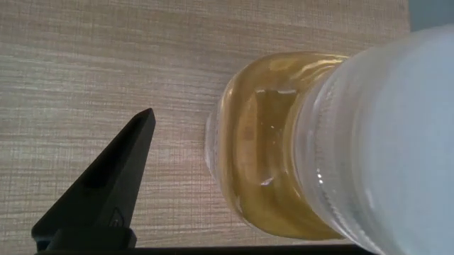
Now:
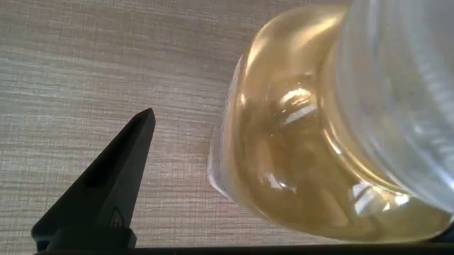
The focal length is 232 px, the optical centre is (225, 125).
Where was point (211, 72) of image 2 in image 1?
[203, 63]
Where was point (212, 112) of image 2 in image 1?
[205, 101]
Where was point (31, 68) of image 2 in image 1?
[34, 64]
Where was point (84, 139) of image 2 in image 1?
[87, 129]
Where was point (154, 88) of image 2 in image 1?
[150, 80]
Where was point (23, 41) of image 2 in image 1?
[25, 39]
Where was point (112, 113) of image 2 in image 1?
[111, 105]
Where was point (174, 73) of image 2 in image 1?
[168, 65]
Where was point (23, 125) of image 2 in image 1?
[31, 118]
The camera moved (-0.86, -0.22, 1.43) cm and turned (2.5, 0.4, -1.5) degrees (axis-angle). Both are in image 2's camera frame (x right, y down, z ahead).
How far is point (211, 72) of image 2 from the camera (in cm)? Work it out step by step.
Same point in image 1: (203, 63)
Lens distortion: small
With the camera's turn undone = (203, 63) rotated by (-2.5, -0.4, 1.5) degrees = (203, 73)
Shift in x = 203 − 211 = -8 px, too small to triangulate
Depth ≈ 21.0 cm
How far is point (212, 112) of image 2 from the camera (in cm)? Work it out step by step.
Same point in image 1: (205, 101)
Lens distortion: small
With the camera's turn undone = (205, 101) rotated by (-2.5, -0.4, 1.5) degrees = (204, 111)
Shift in x = 204 − 212 = -8 px, too small to triangulate
Depth ≈ 20.3 cm
